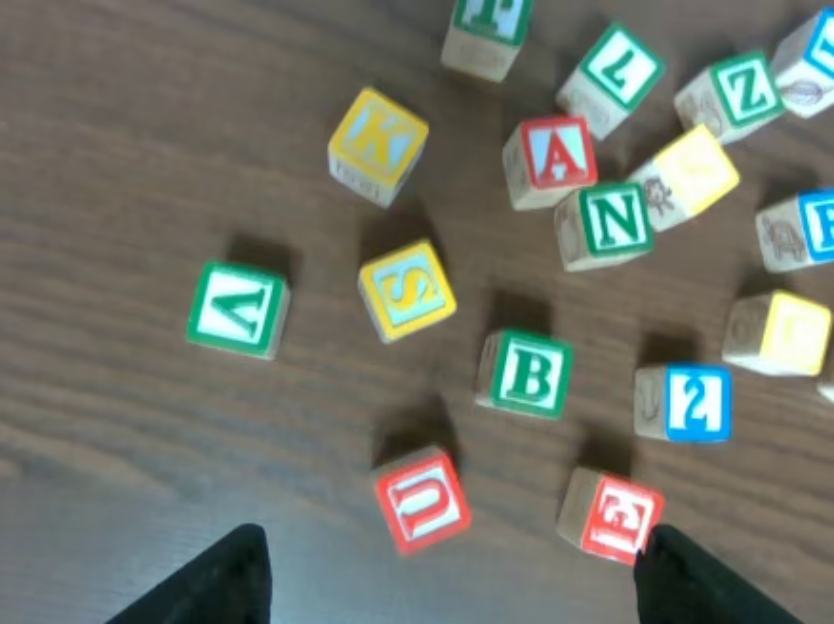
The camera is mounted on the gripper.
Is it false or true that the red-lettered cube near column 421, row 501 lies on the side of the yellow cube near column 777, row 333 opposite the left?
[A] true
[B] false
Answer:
B
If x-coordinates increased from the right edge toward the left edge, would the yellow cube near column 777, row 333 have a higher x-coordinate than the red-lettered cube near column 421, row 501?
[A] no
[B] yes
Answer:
A
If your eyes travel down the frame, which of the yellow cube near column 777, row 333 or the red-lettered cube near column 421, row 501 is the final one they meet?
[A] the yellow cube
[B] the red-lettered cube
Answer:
B
